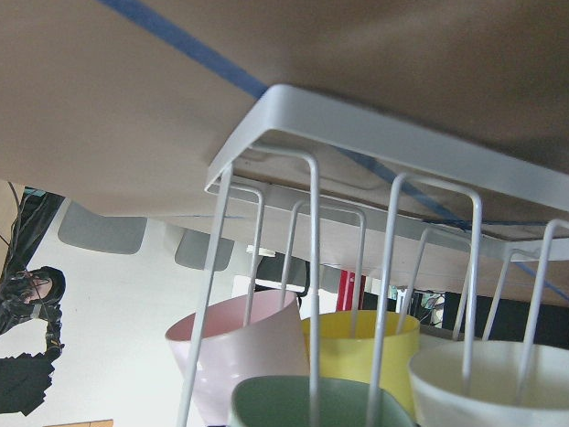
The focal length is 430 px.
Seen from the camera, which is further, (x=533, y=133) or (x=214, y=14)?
(x=533, y=133)

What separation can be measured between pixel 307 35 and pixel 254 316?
0.663 feet

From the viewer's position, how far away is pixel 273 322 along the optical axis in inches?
8.32

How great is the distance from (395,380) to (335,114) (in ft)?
0.558

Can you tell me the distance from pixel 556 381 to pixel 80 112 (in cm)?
23.6

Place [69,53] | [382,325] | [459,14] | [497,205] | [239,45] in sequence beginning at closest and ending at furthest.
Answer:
1. [459,14]
2. [239,45]
3. [69,53]
4. [382,325]
5. [497,205]

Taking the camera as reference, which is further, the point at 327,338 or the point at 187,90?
the point at 327,338

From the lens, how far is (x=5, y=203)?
3.129 feet

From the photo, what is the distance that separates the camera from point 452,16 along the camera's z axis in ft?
0.294

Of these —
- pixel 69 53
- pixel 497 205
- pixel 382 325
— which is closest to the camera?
pixel 69 53

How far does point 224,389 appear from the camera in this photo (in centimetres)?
20.6

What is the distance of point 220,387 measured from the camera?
206 mm

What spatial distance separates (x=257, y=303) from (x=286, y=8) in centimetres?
20.6

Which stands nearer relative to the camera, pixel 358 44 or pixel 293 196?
pixel 358 44

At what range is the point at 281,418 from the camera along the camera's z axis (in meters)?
0.180

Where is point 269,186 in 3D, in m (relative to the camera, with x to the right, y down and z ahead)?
(-0.009, -0.017, 0.263)

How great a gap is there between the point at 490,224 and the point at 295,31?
0.722 feet

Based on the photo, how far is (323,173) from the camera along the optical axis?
0.221 m

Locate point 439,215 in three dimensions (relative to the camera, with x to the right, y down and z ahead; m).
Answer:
(0.099, 0.001, 0.273)

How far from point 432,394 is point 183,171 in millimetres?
187

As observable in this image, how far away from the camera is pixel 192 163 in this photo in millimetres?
244

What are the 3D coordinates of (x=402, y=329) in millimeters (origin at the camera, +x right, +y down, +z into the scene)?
(73, 72, 263)

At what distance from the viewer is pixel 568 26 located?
0.087 meters
